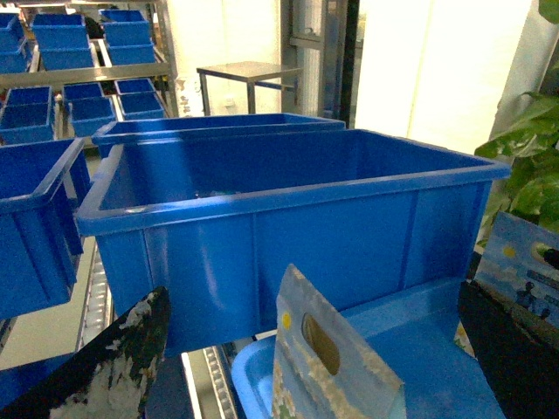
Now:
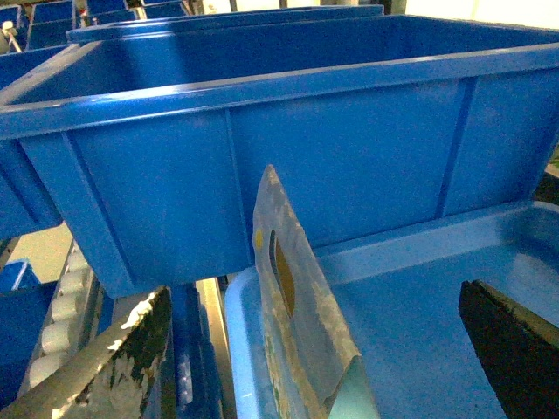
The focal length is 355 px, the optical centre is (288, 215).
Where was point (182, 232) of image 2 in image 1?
[208, 305]
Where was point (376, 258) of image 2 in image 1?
[357, 324]
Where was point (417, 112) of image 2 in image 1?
[382, 213]
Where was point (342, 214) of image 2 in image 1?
[330, 289]
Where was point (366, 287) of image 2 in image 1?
hidden
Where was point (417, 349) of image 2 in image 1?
hidden
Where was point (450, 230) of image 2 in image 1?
[411, 299]
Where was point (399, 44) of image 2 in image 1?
[358, 150]
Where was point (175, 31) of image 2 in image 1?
[183, 138]
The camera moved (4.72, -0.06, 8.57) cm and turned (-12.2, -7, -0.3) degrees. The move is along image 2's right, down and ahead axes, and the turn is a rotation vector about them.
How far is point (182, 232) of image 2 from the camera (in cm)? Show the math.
Match in image 1: (208, 305)
Lens distortion: small
Corrected for the turn = (208, 305) rotated by (12.2, 7, 0.3) degrees = (254, 226)
Parallax in x = 254 - 182 = 72 px
Pixels from centre = 254 - 288 = -34 px
Depth = (focal length · move right - pixels from centre · move ahead) / parallax = (355 · 4.72 - (-34) · 8.57) / 72 = (1675.6 - (-291.38)) / 72 = 1966.98 / 72 = 27.3 cm
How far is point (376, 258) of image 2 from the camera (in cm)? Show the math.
Match in image 1: (357, 324)
Lens distortion: small
Corrected for the turn = (357, 324) rotated by (12.2, 7, 0.3) degrees = (399, 248)
Parallax in x = 399 - 376 = 23 px
Pixels from centre = 399 - 288 = 111 px
Depth = (focal length · move right - pixels from centre · move ahead) / parallax = (355 · 4.72 - 111 · 8.57) / 23 = (1675.6 - 951.27) / 23 = 724.33 / 23 = 31.5 cm
